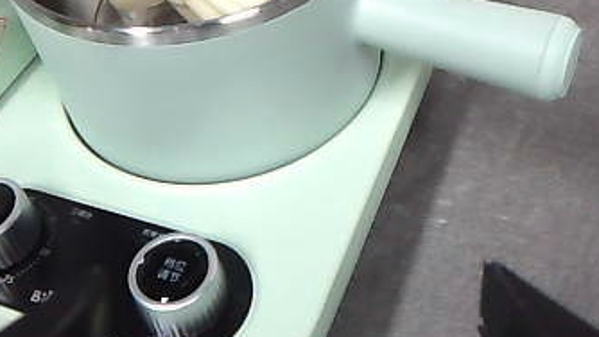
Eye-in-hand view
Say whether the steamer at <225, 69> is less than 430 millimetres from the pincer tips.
Yes.
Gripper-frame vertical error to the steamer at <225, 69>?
Down: 24 millimetres.
